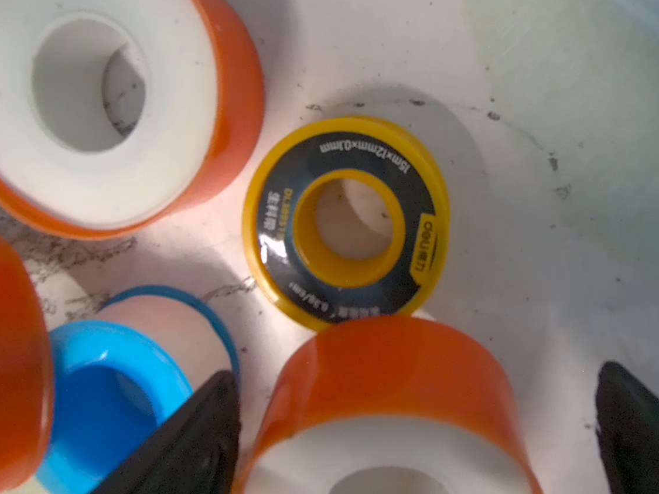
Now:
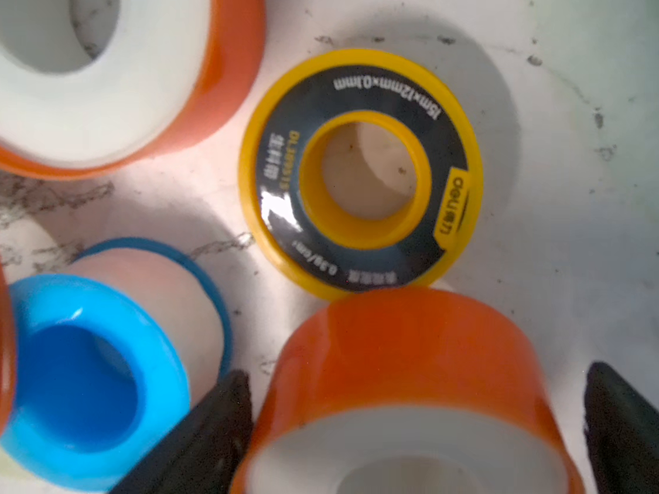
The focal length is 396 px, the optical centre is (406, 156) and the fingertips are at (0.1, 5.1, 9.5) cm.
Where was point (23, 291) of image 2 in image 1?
[60, 337]
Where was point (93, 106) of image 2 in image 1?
[123, 176]
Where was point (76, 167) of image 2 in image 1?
[107, 228]
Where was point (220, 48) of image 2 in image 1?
[226, 123]
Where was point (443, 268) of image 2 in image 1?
[420, 301]
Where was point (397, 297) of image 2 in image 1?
[378, 324]
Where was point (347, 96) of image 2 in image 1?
[331, 158]
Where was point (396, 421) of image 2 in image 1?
[375, 433]
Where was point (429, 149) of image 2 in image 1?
[401, 199]
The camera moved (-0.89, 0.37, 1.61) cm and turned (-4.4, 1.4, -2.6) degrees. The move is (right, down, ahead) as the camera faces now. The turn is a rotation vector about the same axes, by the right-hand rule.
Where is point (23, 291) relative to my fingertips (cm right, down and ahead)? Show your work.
Match in image 1: (60, 337)
Lens distortion: small
Without the rotation = (60, 337) rotated by (4.4, -1.4, 2.6) degrees = (46, 289)
Disparity in x = 46 − 23 = 23 px
Pixels from centre = 46 − 406 = -360 px
Depth = (focal length × move right − pixels from centre × move ahead) / disparity = (396 × (-0.89) − (-360) × 1.61) / 23 = (-352.44 − (-579.6)) / 23 = 227.16 / 23 = 9.9 cm
Right of the camera ≈ -9.6 cm
Down from the camera ≈ 3.1 cm
From the fingertips = (right, down, depth) − fingertips = (-9.6, 3.1, 9.9) − (0.1, 5.1, 9.5) = (-9.7, -2.0, 0.4) cm
Between the fingers? no
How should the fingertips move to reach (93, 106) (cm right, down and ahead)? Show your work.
Match in image 1: (123, 176)
Lens distortion: small, but non-square pixels can throw off triangulation
Depth by eye ≈ 8.6 cm
Right of the camera = (x − centre x) × depth / focal length = (93 − 406) × 8.6 / 396 = -6.8 cm
Down from the camera = (y − centre y) × depth / focal length = (106 − 156) × 8.6 / 396 = -1.1 cm
From the fingertips = (right, down, depth) − fingertips = (-6.8, -1.1, 8.6) − (0.1, 5.1, 9.5) = (-6.9, -6.2, -0.9) cm
Between the fingers? no
